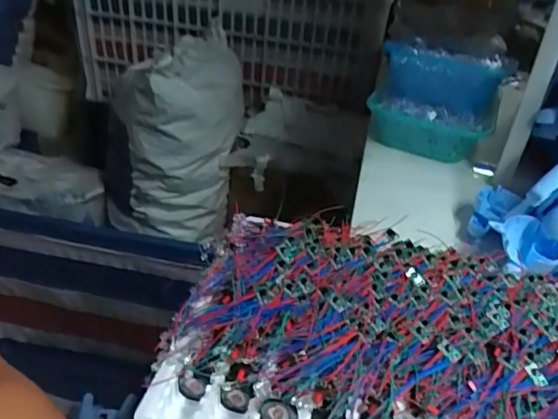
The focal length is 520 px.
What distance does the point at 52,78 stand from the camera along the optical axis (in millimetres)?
1545

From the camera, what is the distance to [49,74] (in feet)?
5.048

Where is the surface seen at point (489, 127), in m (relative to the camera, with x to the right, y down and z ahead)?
(0.302, -0.118, 0.740)

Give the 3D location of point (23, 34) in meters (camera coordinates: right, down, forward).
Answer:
(-0.717, -0.491, 1.448)

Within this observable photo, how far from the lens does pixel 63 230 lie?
101.4 centimetres

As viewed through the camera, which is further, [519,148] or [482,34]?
[482,34]

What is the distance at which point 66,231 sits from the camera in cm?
101.1

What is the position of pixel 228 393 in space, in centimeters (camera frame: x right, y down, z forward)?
(-3.7, 13.4, 37.5)

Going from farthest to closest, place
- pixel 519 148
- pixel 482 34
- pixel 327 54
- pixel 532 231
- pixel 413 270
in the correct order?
1. pixel 327 54
2. pixel 482 34
3. pixel 519 148
4. pixel 532 231
5. pixel 413 270

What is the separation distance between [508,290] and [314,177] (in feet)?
2.538

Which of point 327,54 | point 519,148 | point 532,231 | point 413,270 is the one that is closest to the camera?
point 413,270

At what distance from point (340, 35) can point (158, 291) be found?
0.719m

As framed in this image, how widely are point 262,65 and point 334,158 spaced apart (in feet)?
1.009

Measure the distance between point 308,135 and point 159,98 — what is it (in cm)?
32.9

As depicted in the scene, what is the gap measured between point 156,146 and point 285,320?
28.52 inches

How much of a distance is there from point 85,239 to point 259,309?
702 millimetres

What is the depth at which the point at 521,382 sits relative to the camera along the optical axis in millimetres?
367

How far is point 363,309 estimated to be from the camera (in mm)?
408

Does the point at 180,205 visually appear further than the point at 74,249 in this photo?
Yes

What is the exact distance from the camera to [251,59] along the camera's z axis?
4.222 feet

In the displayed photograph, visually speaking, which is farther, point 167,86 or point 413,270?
point 167,86

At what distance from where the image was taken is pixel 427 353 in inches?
15.03

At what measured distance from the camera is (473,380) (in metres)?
0.370
